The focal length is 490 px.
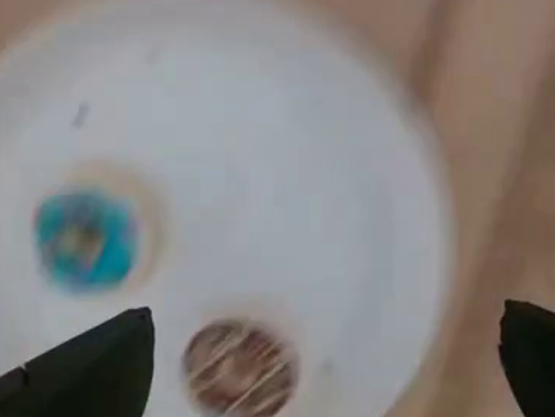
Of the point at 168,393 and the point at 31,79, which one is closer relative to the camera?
the point at 31,79

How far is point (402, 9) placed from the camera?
18.6 centimetres

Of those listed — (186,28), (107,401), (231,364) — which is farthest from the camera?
(231,364)

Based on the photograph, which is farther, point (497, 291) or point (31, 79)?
point (497, 291)

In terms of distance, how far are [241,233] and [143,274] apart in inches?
1.75

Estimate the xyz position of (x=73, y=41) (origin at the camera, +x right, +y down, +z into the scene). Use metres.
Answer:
(-0.075, -0.061, 0.183)

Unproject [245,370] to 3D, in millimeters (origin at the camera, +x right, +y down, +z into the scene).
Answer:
(-14, 68, 205)

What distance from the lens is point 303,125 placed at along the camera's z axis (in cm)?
19.0

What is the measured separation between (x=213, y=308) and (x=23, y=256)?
0.263 ft

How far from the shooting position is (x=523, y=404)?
94 millimetres

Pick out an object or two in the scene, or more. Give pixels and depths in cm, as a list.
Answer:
- white plate (350,180): 19.2 cm
- tiny brown donut (239,370): 20.5 cm
- tiny blue donut (84,238): 20.0 cm

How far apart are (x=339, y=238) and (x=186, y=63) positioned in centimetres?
9.0

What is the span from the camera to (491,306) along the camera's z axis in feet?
0.682

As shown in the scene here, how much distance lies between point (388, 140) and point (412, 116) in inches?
0.73

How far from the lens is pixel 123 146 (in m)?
0.194

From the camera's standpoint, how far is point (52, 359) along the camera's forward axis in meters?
0.076

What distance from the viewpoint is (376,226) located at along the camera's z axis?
193 millimetres

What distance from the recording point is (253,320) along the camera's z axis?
0.205 meters
